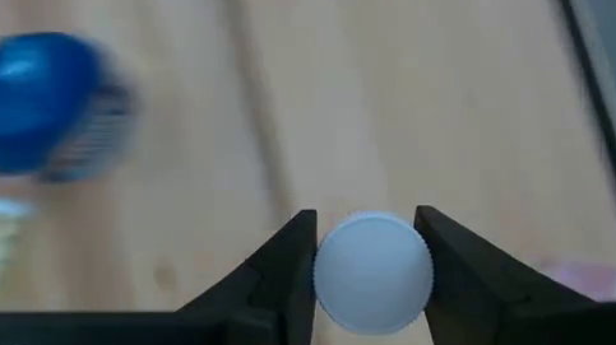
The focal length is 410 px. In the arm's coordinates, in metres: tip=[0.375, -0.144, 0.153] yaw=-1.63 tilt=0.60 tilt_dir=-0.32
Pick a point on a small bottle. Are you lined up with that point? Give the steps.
Small bottle: at (371, 271)
Going straight down, the gripper lands at: (358, 226)
Error right in the picture ≈ -0.002 m
Error up in the picture ≈ -0.010 m
Picture right, in the arm's axes = (cos(yaw), sin(yaw)) = (cos(-1.63), sin(-1.63)) = (-0.059, -0.998)
Picture up, in the arm's axes = (-sin(yaw), cos(yaw)) = (0.998, -0.059)
Move = error right × picture right + error up × picture up = -0.002 × (-0.059, -0.998) + (-0.010) × (0.998, -0.059) = (-0.010, 0.003) m
Target = tip + move = (0.375, -0.144) + (-0.010, 0.003) = (0.365, -0.141) m
Distance to move = √((-0.010)² + 0.003²) = 0.010 m
Lined up (within 0.02 m)? 0.010 < 0.02, so yes
